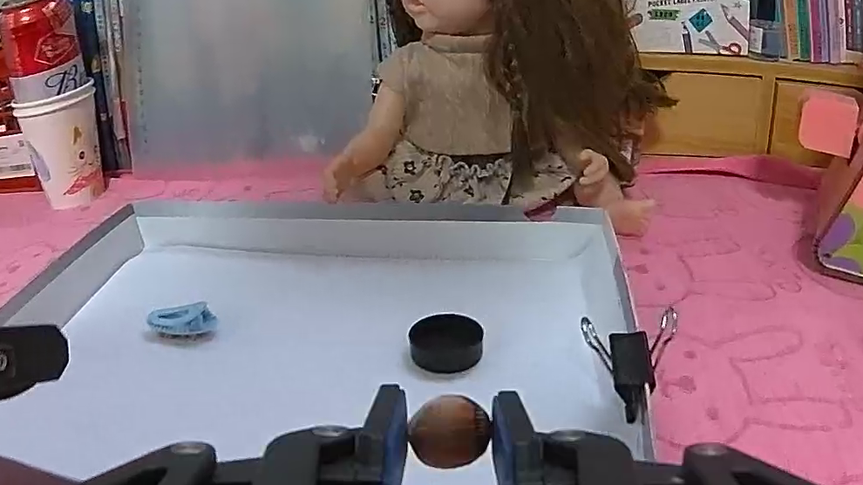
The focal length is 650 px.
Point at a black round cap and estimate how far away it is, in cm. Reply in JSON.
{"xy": [445, 342], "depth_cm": 28.7}
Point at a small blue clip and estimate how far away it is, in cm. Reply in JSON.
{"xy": [181, 320], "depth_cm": 30.6}
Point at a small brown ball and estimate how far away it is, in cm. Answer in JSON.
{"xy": [449, 433], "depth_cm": 13.1}
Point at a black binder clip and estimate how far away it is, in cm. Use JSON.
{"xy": [632, 359], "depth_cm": 23.7}
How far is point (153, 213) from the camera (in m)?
0.396
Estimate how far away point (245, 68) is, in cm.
51.0
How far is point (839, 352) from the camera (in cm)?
28.1
